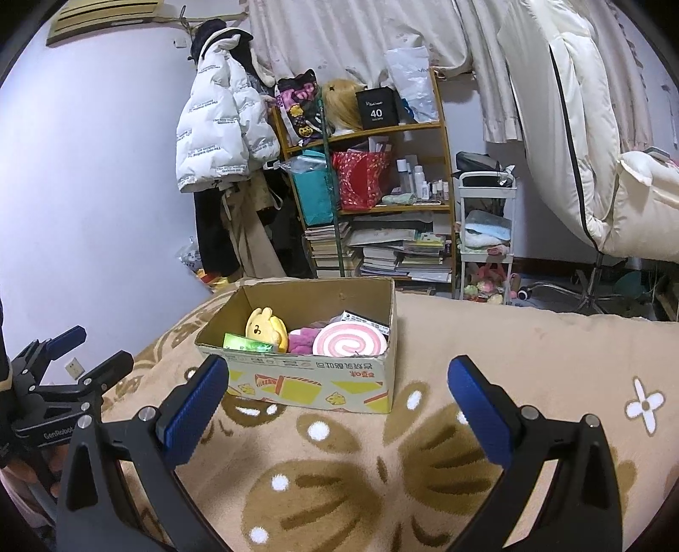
Input: Now find how far pixel <517, 339> is from the box located at <313, 378>. [inches]
Output: 12.3
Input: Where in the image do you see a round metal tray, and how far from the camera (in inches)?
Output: round metal tray not found
